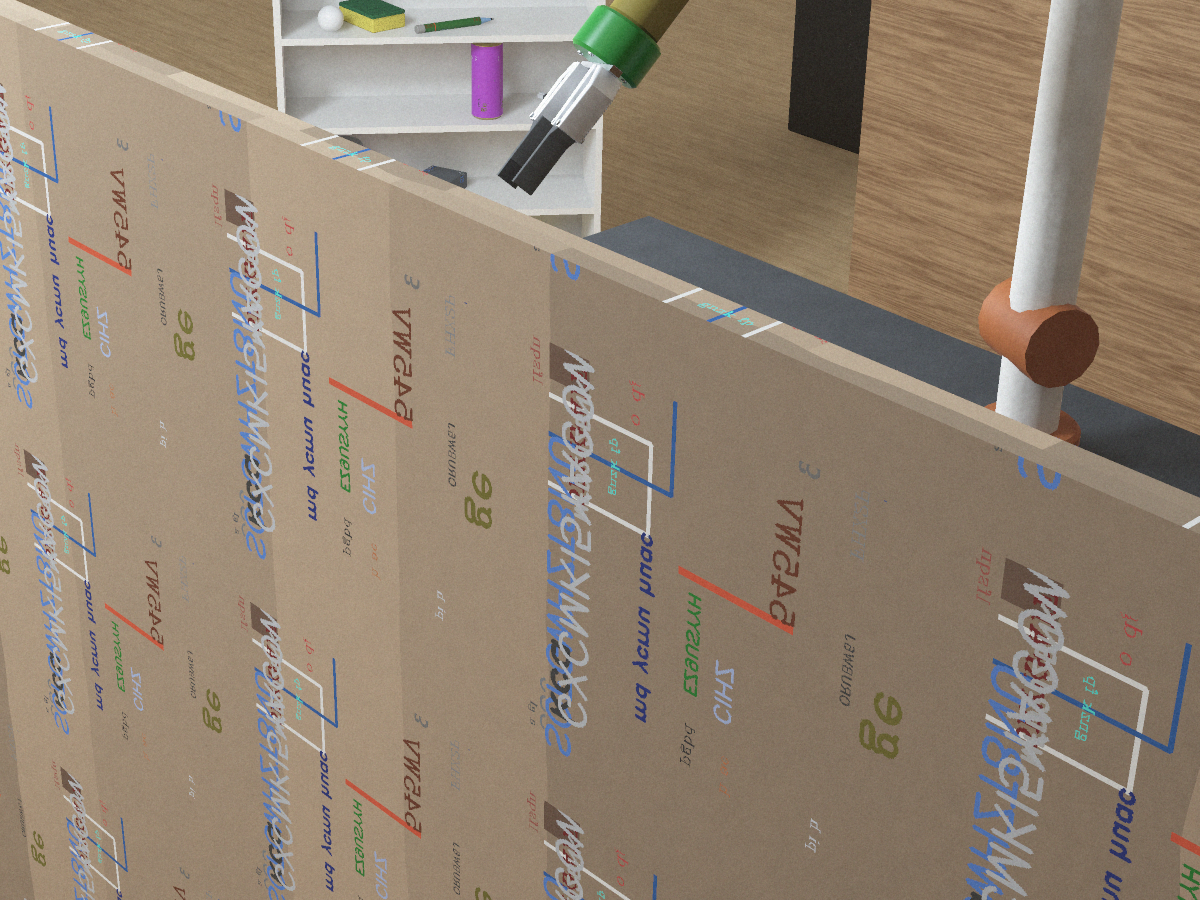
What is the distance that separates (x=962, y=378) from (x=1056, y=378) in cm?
22.6

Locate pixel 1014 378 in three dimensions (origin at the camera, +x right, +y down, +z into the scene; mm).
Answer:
(363, -63, 1886)

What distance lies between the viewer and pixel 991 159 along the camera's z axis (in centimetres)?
358.1

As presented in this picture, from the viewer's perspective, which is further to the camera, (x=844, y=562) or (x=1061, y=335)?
(x=1061, y=335)

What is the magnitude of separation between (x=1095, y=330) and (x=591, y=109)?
1.741ft

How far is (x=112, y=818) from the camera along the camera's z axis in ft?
4.324

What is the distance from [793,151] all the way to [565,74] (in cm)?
332.7

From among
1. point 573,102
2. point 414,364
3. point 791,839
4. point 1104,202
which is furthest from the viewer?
point 1104,202

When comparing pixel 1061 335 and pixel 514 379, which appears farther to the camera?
pixel 1061 335

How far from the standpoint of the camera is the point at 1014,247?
141.83 inches

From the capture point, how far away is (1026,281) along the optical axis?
1845 mm

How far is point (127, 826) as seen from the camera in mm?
1305

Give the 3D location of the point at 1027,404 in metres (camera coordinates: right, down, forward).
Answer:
(0.375, -0.040, 1.890)

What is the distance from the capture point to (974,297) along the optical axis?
369.9 cm

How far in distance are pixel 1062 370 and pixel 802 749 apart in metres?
1.108

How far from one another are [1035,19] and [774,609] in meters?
2.799

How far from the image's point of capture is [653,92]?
208.91 inches

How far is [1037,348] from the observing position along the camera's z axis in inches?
72.59

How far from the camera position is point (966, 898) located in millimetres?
779

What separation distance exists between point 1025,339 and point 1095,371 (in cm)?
177.6

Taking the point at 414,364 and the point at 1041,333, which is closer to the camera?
the point at 414,364

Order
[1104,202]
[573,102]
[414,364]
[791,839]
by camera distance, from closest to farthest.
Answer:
[791,839]
[414,364]
[573,102]
[1104,202]

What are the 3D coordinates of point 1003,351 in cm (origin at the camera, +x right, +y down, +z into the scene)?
(35.3, -8.6, 188.1)
